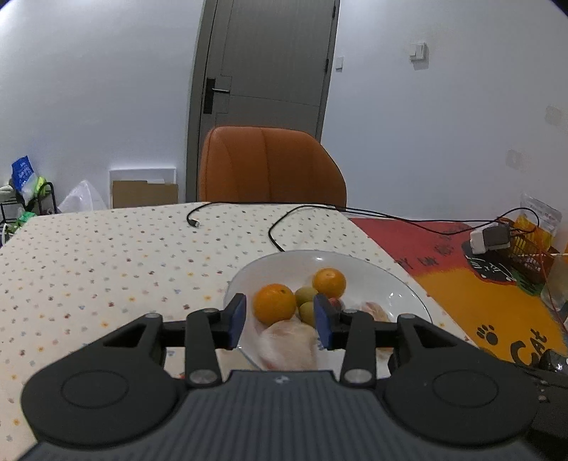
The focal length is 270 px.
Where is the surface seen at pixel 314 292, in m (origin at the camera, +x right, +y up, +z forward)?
(0.034, -0.058, 0.268)

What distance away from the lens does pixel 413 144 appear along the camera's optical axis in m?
0.953

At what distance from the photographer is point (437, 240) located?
0.521m

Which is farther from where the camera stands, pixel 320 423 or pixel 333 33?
pixel 333 33

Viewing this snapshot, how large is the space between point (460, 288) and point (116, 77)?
1826 millimetres

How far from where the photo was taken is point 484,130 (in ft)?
2.025

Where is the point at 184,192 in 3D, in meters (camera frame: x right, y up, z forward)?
(-0.622, 0.287, 1.602)

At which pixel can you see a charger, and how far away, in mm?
[488,239], 459 mm

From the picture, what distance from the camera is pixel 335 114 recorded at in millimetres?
1513

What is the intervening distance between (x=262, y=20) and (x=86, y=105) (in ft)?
3.980

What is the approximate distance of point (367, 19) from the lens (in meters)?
1.051

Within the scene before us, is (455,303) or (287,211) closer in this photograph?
(455,303)

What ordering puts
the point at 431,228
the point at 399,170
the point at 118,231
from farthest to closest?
the point at 399,170 → the point at 431,228 → the point at 118,231

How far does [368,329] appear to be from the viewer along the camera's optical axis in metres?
0.087

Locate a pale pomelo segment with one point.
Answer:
(289, 346)

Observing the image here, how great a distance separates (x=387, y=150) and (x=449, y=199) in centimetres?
41.8

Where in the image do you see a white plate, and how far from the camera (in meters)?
[401, 287], 0.278 meters

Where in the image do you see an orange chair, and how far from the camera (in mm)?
(270, 165), 718 mm

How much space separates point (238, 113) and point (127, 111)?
70.1 cm

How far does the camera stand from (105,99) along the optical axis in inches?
46.17

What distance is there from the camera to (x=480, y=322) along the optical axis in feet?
0.925
